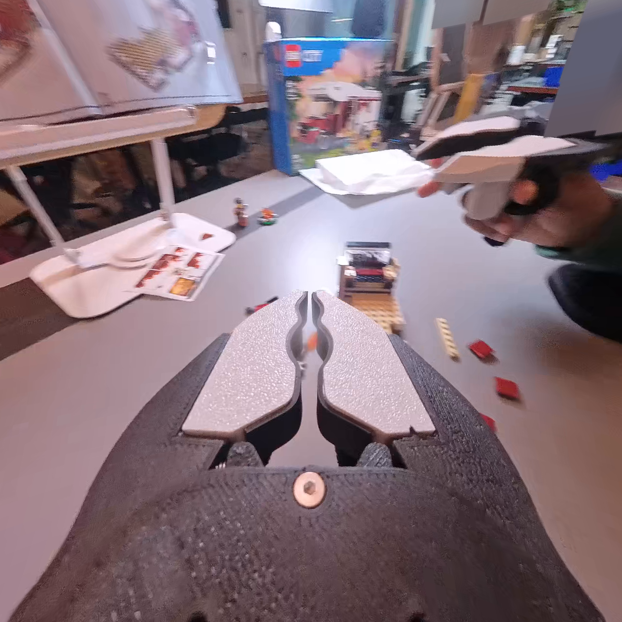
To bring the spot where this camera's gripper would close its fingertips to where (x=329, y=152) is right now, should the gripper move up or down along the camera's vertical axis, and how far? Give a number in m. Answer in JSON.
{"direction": "up", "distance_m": 0.366}

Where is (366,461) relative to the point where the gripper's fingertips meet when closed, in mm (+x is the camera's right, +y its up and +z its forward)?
(13, -42, -87)

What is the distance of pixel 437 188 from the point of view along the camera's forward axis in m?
0.255

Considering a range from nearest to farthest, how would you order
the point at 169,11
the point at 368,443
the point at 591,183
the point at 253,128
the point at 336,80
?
the point at 368,443
the point at 591,183
the point at 169,11
the point at 336,80
the point at 253,128

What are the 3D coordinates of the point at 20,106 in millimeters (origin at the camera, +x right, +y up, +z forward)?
(-228, 160, 205)

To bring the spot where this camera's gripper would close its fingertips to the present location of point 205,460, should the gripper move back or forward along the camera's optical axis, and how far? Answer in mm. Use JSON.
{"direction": "back", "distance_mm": 86}

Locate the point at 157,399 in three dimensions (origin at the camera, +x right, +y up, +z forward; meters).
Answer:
(-0.042, -0.024, 0.071)

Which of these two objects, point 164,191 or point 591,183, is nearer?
point 591,183

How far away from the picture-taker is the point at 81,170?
2736 mm

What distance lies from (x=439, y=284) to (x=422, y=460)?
0.308 m

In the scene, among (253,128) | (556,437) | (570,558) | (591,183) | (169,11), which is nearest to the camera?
(570,558)

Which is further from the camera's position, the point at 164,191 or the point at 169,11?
the point at 164,191

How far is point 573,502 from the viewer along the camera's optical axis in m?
0.169

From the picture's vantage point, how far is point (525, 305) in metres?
0.299

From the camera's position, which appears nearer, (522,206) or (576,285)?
(522,206)

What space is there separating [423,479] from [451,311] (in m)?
0.279

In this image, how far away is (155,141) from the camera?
0.320 metres

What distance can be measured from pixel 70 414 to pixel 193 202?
16.38 inches

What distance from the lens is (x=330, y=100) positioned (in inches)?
21.76

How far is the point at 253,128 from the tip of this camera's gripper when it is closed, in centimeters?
253.6

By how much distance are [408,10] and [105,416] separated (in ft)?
20.470

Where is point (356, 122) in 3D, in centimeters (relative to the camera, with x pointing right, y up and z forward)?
(10.6, 43.8, 60.7)

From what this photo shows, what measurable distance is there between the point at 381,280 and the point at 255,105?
2383 millimetres

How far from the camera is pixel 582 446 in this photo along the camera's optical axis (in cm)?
19.3

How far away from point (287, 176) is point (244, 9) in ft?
17.755

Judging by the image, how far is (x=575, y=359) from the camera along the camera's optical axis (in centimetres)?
24.7

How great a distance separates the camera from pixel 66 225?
1.693m
